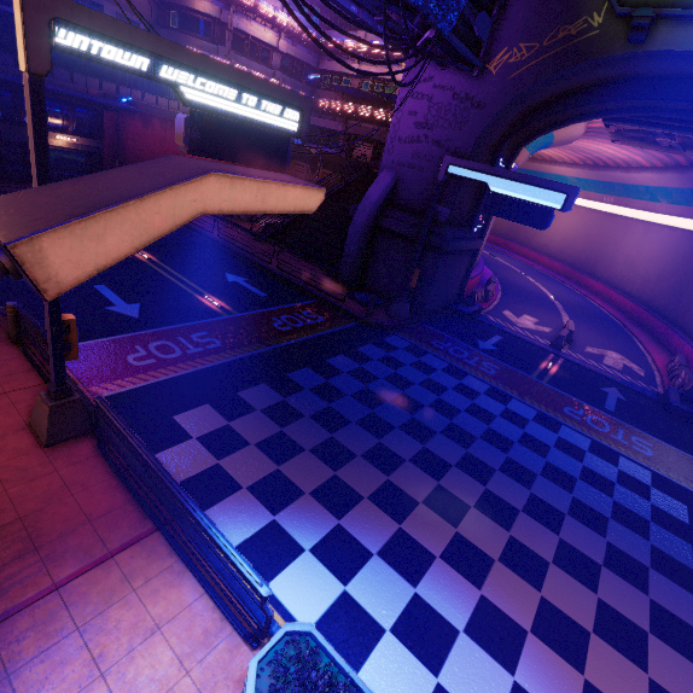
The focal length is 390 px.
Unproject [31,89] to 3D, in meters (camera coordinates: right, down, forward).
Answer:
(-4.34, -3.56, 5.38)

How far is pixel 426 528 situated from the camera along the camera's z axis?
8.19m

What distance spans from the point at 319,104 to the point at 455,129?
24.3 meters

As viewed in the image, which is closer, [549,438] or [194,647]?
[194,647]

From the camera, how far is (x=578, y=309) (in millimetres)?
30447

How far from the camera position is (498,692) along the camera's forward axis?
5.85 metres

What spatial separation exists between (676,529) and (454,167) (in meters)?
13.8

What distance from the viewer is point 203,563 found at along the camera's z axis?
20.9 feet

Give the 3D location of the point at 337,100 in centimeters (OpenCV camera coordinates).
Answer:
(-79, -2247, 3461)

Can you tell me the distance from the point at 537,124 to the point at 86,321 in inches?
824

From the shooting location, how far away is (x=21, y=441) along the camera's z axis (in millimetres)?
7620

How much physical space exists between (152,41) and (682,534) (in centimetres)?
1565

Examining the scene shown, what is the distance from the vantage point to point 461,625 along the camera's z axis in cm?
659

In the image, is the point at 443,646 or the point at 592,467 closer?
the point at 443,646

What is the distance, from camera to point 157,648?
529 cm

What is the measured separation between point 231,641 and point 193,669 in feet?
1.70

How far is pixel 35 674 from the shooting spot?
4825 millimetres

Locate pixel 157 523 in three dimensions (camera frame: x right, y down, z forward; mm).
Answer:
(-3174, 2971, 6723)

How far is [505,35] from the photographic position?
14893 mm

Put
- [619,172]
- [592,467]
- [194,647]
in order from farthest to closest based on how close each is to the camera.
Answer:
[619,172] → [592,467] → [194,647]

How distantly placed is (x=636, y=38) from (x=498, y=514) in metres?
15.9

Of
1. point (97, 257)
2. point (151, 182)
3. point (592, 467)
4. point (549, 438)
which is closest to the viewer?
point (97, 257)

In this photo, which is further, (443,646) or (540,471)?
(540,471)
